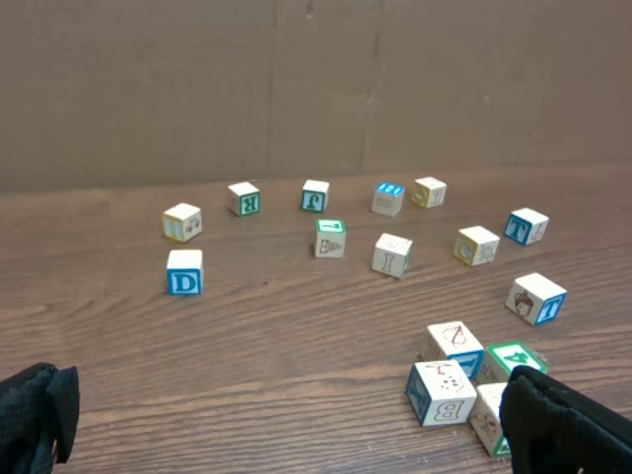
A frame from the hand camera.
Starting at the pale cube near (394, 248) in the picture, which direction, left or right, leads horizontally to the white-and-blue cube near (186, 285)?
left
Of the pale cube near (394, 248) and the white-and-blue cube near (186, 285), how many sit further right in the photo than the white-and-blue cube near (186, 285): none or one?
one
